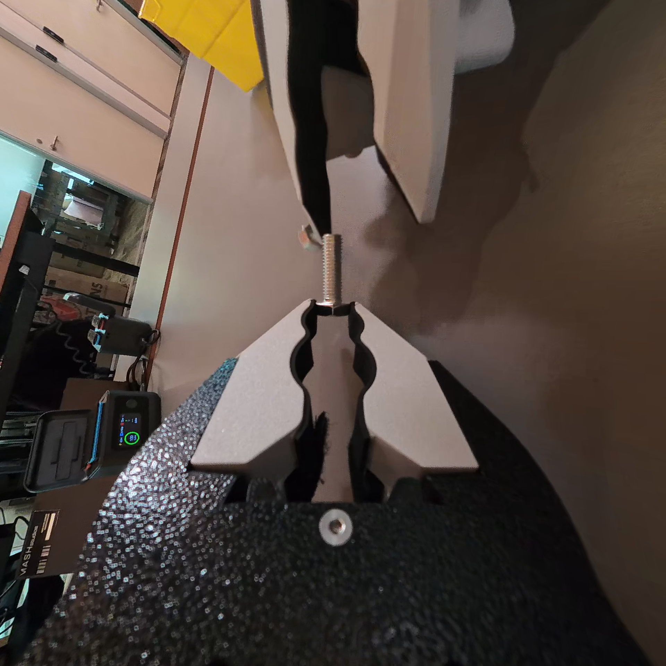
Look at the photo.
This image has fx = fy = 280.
How far does the camera sit from the point at (599, 318)?
Answer:
Roughly 9.0 cm from the viewpoint.
Say which is nearer to the lens: the point at (269, 378) or the point at (254, 20).
Answer:
The point at (269, 378) is closer.
What's the camera's distance to the point at (176, 420)?
Answer:
Roughly 7.3 cm from the viewpoint.
Going by depth from the camera, is the point at (64, 147) the nearer one relative to the point at (311, 248)? (yes/no)
Answer:
No
camera to the point at (642, 189) distance pls
Answer:
I'd say 8.9 cm.
